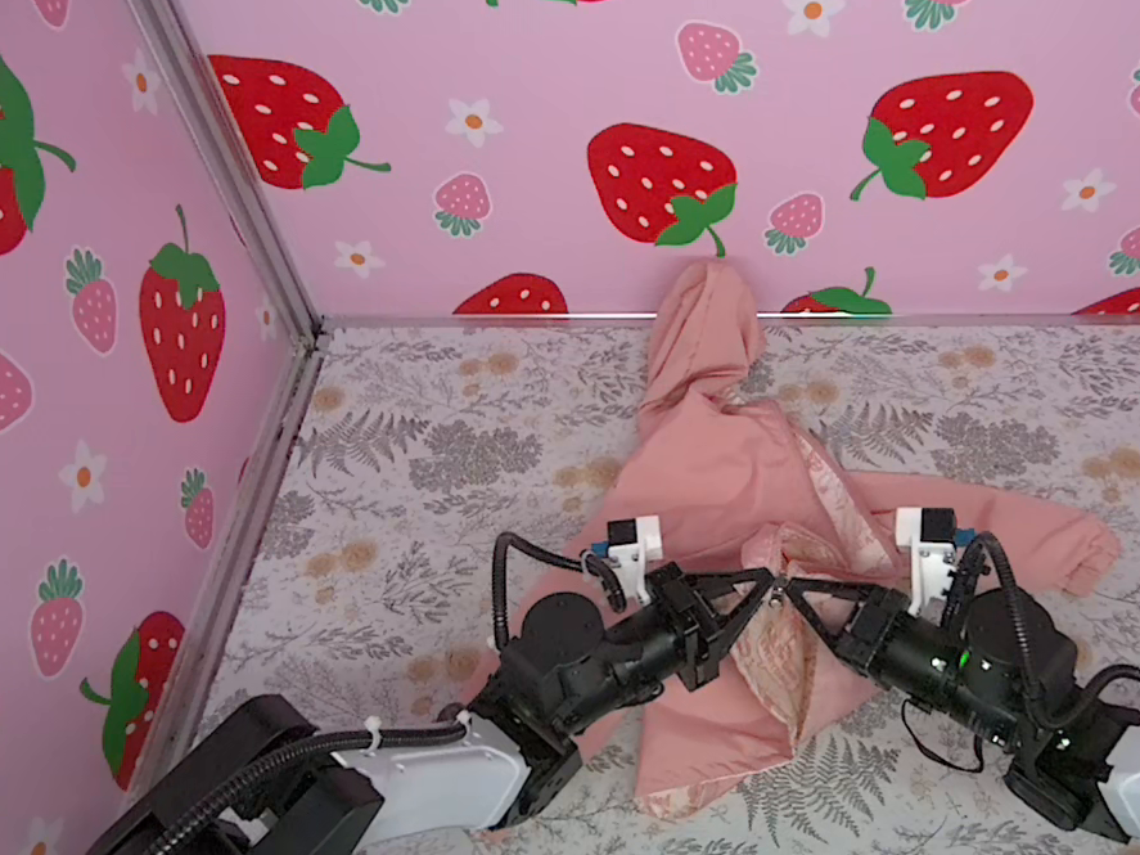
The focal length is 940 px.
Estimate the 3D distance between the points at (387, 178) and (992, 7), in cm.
69.8
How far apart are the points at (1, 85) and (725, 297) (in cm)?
68.6
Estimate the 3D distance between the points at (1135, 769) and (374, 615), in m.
0.726
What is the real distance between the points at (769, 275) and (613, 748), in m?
0.620
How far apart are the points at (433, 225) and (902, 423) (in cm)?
62.6
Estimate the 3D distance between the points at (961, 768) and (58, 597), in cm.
76.3
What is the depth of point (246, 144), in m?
1.067
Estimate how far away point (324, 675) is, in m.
0.936
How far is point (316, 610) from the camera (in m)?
0.984
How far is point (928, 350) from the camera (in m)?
1.214
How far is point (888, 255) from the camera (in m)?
1.197
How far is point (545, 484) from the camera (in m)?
1.086
